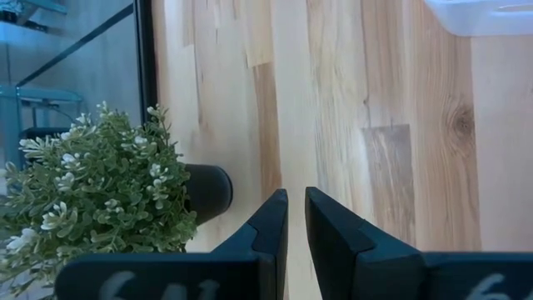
[request] How far does the potted plant at [106, 195] sit to either side of the jaws? Roughly is fine.
[reply] 13 cm to the left
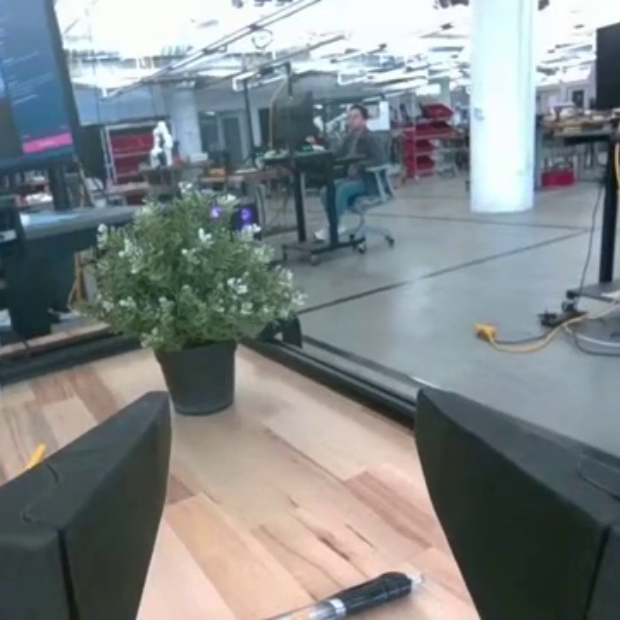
[request] How far does the black pen at [393, 586] sit to either side of the jaws? Roughly is fine.
[reply] 8 cm to the right
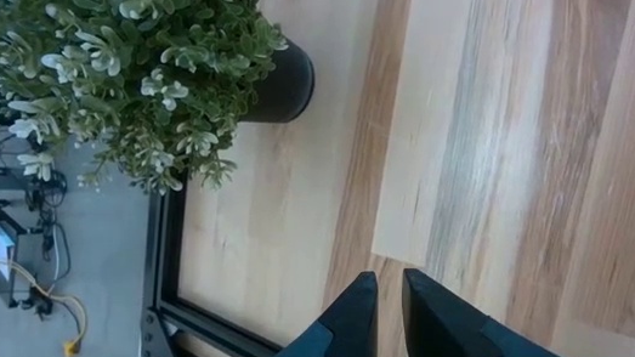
[request] How far does the plant at [125, 71] sit to either side of the jaws? Roughly is fine.
[reply] 11 cm to the left
